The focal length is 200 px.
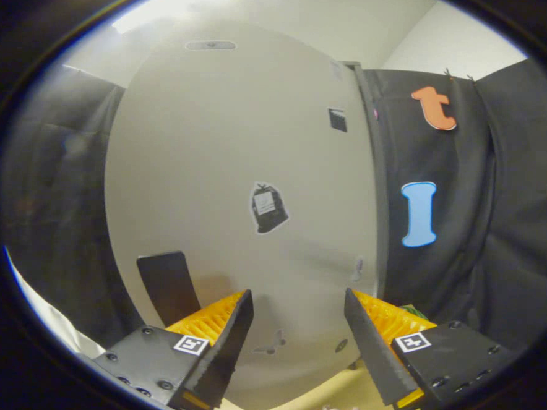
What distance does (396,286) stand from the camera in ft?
2.280

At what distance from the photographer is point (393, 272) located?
0.701 m

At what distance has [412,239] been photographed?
65.7cm

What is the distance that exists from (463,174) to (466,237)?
300 mm

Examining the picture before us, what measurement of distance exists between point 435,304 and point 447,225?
0.468 m

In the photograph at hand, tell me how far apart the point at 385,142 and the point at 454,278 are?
2.511ft

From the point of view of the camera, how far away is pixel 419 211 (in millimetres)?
636

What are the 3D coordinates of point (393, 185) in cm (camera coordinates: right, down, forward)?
(45.3, -9.3, 67.6)

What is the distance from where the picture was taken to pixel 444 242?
588 millimetres

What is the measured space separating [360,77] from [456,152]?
23.78 inches

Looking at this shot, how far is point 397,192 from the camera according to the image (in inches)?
26.42

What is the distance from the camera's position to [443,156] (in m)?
0.564

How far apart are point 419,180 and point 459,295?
27.83 inches

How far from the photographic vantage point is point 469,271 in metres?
0.545

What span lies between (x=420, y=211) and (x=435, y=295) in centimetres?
48.6

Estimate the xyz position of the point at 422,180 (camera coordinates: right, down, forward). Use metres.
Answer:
(0.564, -0.118, 0.619)

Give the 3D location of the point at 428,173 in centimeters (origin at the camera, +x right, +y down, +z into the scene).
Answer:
(58.6, -15.0, 60.5)

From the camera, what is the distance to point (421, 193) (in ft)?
2.053
